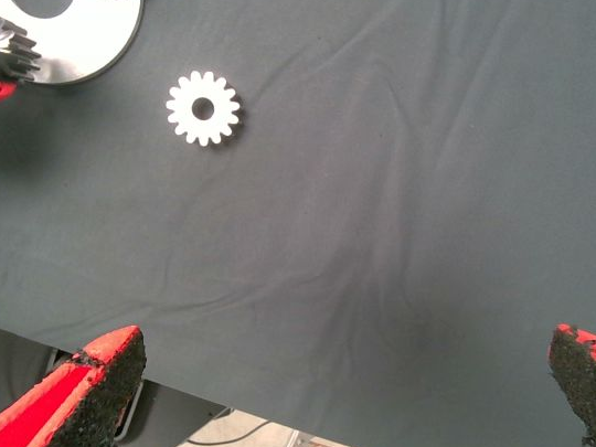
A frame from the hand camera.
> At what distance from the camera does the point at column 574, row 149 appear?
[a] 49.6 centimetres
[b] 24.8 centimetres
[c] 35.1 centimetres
[c]
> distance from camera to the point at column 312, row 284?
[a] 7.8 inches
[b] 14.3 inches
[b]
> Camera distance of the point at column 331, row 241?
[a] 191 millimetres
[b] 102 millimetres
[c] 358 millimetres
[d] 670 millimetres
[c]
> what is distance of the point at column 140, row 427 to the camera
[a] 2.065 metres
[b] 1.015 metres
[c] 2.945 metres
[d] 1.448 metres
[b]
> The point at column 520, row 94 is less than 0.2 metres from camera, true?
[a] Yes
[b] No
[b]
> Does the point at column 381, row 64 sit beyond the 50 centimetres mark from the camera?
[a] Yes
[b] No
[b]
